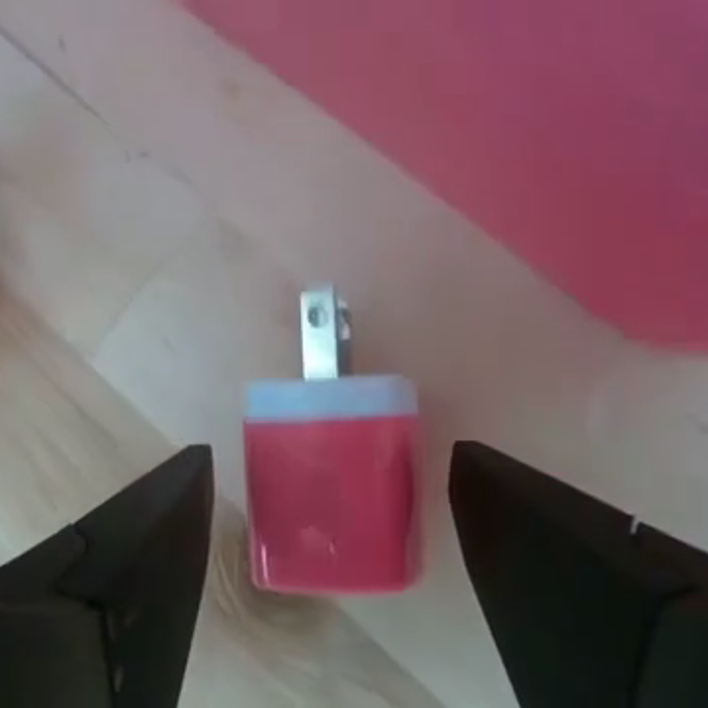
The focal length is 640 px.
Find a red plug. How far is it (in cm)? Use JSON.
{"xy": [329, 488], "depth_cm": 9.7}
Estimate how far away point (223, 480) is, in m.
0.134
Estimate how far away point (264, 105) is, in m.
0.144
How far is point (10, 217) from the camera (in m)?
0.152
